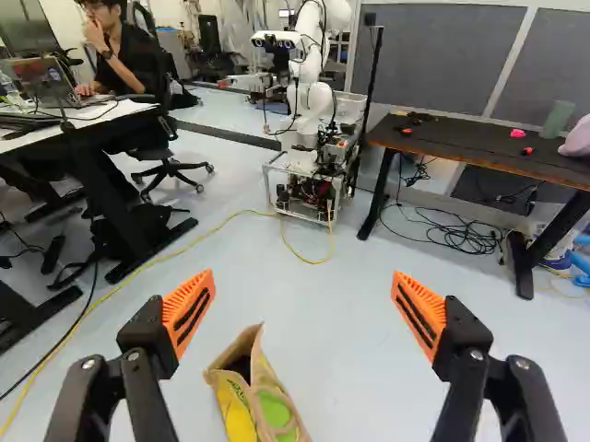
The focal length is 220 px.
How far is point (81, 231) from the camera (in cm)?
155.9
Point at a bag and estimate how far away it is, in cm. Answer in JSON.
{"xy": [256, 407], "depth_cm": 53.7}
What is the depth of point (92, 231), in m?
1.146
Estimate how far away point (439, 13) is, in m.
1.041
